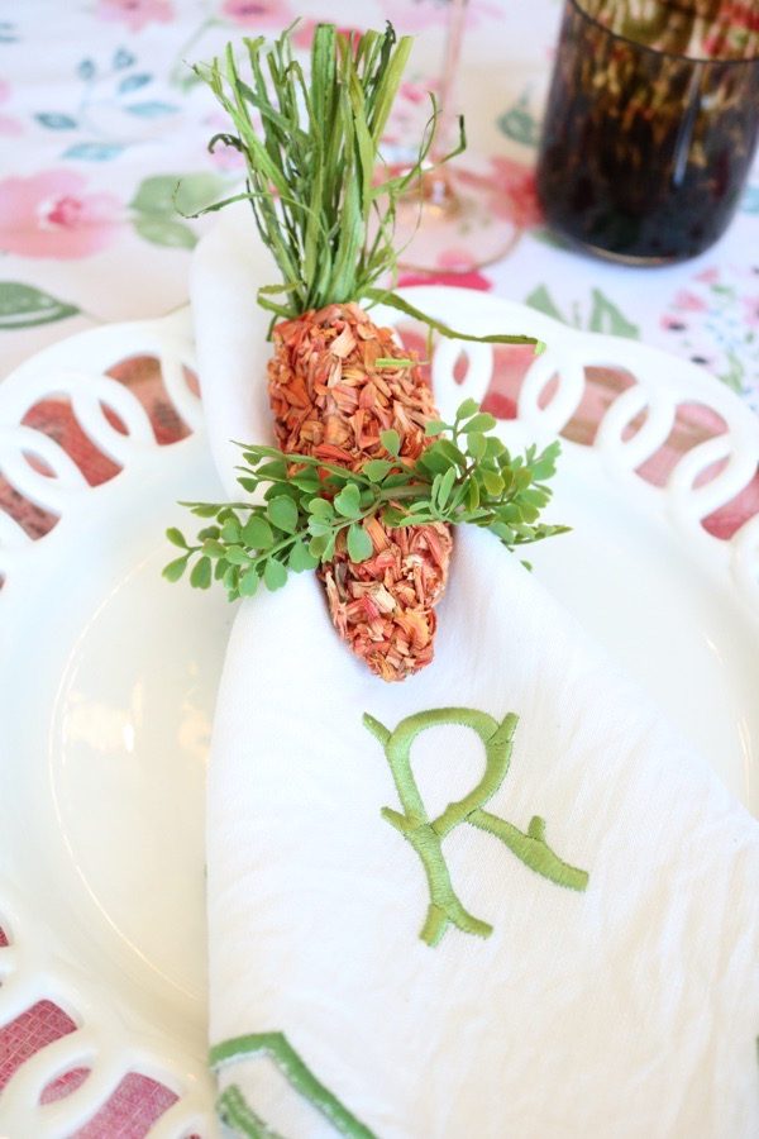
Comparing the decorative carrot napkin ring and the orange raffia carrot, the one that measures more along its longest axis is the decorative carrot napkin ring.
